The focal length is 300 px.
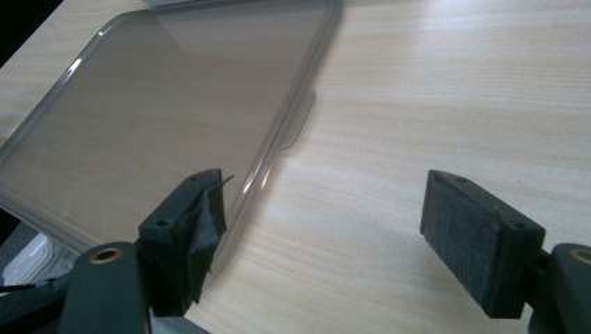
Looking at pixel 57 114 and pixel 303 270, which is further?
pixel 57 114

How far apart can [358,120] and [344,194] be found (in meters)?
0.044

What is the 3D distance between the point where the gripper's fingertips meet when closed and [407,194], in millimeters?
52

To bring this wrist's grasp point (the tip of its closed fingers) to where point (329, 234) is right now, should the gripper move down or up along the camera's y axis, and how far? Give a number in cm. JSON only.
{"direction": "down", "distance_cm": 2.6}

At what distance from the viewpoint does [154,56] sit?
28.1cm

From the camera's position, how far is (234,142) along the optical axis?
194 millimetres

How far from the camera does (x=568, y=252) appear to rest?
6.1 centimetres

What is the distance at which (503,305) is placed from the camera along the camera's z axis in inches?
2.67

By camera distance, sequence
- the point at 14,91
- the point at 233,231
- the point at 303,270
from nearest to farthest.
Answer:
1. the point at 303,270
2. the point at 233,231
3. the point at 14,91

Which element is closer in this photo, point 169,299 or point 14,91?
point 169,299

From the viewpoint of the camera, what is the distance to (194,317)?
0.496ft

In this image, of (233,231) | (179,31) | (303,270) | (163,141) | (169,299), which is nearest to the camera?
(169,299)

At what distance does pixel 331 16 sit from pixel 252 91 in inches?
3.10

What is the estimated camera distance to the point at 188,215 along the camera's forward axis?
7.2cm

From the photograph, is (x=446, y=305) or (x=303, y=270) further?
(x=303, y=270)

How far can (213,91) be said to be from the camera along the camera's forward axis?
226 mm

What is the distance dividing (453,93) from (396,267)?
0.306ft

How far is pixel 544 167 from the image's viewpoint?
0.125 m

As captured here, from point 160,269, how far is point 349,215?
0.097m

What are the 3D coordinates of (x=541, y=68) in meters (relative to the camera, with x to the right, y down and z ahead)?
(0.119, -0.047, 0.145)

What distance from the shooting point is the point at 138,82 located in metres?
0.270

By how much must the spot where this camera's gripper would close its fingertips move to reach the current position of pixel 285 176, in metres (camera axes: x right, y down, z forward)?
(-0.014, -0.001, 0.057)

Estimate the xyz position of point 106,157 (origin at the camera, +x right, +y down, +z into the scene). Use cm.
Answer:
(-14.8, -0.7, 23.6)

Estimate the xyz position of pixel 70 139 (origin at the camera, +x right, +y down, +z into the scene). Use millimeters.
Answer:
(-199, -24, 267)

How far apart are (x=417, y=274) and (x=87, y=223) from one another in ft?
0.701

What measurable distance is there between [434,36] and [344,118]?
72 mm

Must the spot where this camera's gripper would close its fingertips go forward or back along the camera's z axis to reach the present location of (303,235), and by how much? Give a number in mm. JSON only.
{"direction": "forward", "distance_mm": 37}
